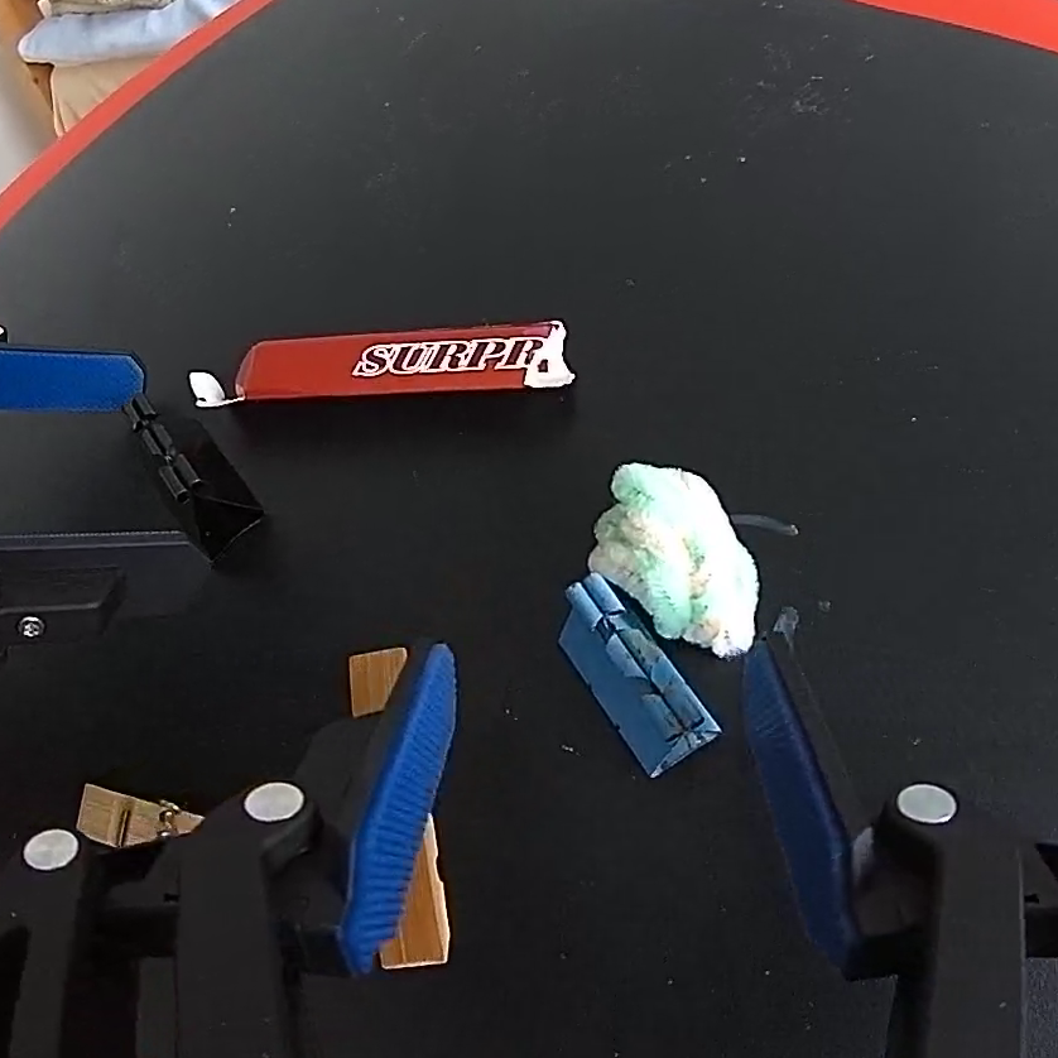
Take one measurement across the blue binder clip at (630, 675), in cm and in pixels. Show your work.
True span: about 3.4 cm
Edges: (568, 587), (687, 756)
Apparent span = sqrt((687 - 568)^2 + (756 - 587)^2) = 207 px
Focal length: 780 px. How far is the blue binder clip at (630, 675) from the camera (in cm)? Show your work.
Depth = focal length * true span / apparent span = 780 * 3.4 / 207 = 12.8 cm
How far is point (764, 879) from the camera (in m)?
0.113
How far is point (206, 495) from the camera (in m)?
0.154
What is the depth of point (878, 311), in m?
0.179
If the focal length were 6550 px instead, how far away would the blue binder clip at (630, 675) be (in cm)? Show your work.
Depth = focal length * true span / apparent span = 6550 * 3.4 / 207 = 107.6 cm
